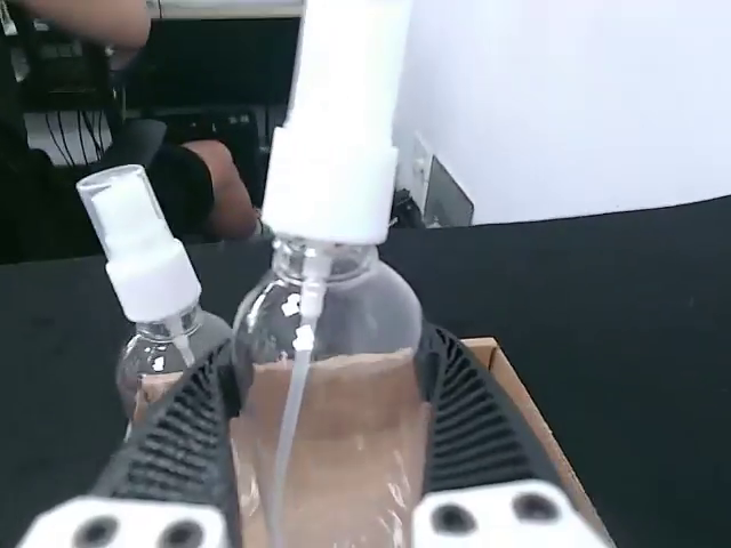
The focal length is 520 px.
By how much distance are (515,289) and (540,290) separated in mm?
16

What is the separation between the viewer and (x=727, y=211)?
41.1cm

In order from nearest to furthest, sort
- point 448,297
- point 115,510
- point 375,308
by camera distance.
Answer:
1. point 115,510
2. point 375,308
3. point 448,297

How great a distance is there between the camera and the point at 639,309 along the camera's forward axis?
32.5 cm

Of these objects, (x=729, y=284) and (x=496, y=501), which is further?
(x=729, y=284)

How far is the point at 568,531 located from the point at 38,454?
234 millimetres

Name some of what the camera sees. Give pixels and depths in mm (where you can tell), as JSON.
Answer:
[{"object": "cardboard box", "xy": [509, 375]}, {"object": "topped bottle", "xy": [324, 297], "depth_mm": 109}]

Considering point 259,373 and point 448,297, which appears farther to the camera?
point 448,297

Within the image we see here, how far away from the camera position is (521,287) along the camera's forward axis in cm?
34.5

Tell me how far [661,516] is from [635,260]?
19.0 cm

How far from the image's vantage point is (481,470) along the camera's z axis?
8.7cm

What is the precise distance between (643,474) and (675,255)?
190 millimetres

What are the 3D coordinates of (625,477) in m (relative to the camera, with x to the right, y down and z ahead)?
(0.121, 0.096, 0.237)

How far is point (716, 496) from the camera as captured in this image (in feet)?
0.752

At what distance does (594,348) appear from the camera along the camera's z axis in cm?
30.1

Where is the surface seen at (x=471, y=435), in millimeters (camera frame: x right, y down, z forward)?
(20, 30, 94)

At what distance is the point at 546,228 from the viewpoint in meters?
0.393

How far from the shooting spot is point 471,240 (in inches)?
15.01
